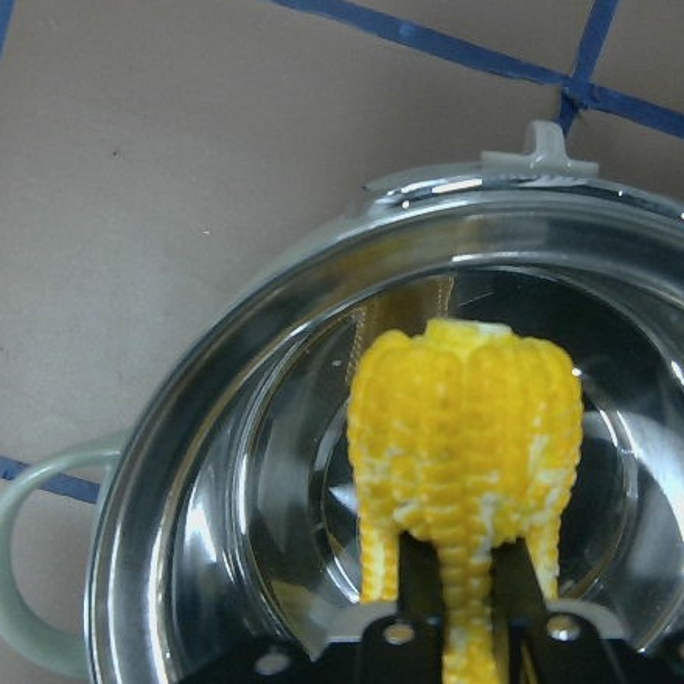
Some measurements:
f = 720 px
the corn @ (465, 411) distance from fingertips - 2 inches.
